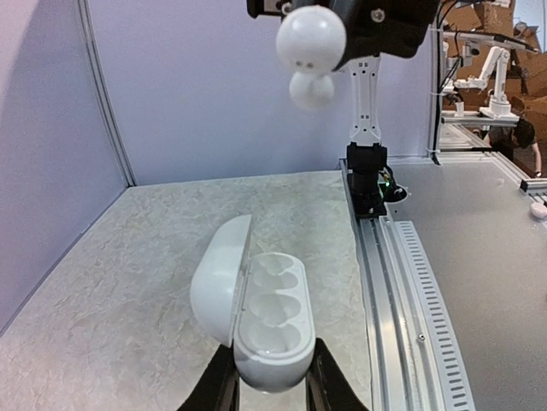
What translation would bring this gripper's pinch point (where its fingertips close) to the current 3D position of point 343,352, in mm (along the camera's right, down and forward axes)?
(96, 148, 252)

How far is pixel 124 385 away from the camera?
32.4 centimetres

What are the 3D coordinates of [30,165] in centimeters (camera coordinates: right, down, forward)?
(-60.8, -9.0, 55.7)

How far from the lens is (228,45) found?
0.721 meters

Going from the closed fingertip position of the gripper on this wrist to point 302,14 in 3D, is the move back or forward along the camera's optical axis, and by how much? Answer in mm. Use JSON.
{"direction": "back", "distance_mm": 36}

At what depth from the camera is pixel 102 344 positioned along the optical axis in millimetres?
388

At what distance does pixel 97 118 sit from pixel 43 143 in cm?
24.9

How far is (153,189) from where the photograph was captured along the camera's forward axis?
87.8 cm

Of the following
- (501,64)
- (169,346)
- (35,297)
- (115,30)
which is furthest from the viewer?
(501,64)

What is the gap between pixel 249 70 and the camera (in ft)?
2.465

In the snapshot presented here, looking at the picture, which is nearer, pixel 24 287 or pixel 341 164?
pixel 24 287

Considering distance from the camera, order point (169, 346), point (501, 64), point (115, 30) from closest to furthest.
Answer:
point (169, 346) → point (115, 30) → point (501, 64)

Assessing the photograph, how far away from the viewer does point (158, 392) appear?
1.040 ft

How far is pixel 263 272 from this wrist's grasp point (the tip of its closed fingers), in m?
0.029

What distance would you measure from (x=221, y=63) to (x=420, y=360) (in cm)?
81.2

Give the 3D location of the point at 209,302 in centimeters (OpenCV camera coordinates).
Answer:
(-1.6, 2.6, 7.2)

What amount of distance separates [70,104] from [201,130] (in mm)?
423

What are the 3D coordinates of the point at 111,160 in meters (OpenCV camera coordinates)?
(-0.550, -0.141, 0.895)

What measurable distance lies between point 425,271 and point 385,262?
7.4cm

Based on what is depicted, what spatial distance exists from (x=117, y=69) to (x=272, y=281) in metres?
0.961

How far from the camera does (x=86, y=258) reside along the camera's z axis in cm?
60.2

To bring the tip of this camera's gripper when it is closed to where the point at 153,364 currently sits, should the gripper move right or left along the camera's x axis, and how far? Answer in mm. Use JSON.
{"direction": "left", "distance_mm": 173}

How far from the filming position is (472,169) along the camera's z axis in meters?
0.708

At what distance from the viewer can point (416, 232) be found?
0.526m

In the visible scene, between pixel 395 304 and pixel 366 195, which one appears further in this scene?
pixel 366 195

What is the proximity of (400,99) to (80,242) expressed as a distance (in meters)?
0.965

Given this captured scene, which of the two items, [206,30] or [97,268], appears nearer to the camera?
[97,268]
